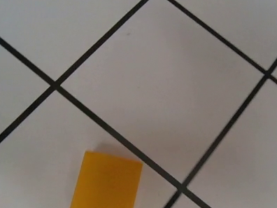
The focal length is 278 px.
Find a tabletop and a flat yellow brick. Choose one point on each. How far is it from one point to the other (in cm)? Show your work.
Tabletop: at (176, 65), depth ≈ 18.4 cm
Flat yellow brick: at (105, 194), depth ≈ 14.4 cm
Difference across the image ≈ 8.7 cm
Depth difference = 18.4 − 14.4 = 4.0 cm
Distance = √(difference across the image² + depth difference²) = √(8.7² + 4.0²) = 9.6 cm
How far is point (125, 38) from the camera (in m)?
0.183
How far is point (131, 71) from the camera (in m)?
0.178
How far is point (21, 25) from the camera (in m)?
0.176
